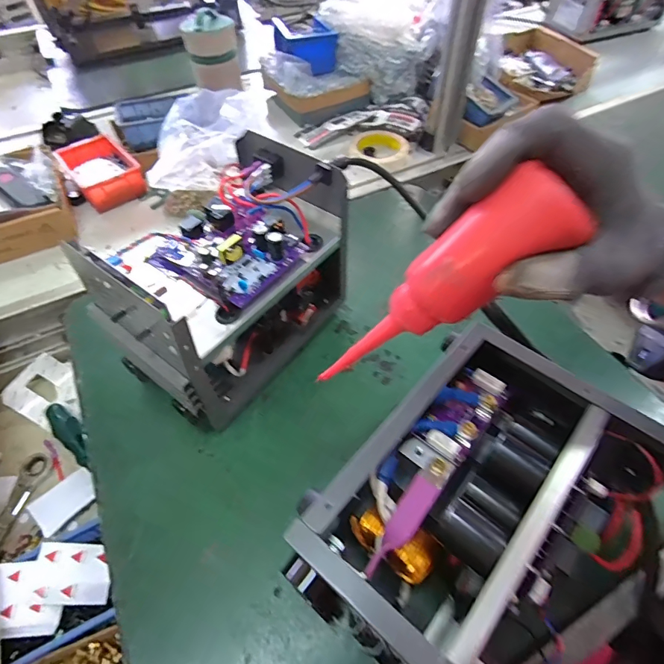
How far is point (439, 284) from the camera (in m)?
0.210
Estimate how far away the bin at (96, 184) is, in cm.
71.5
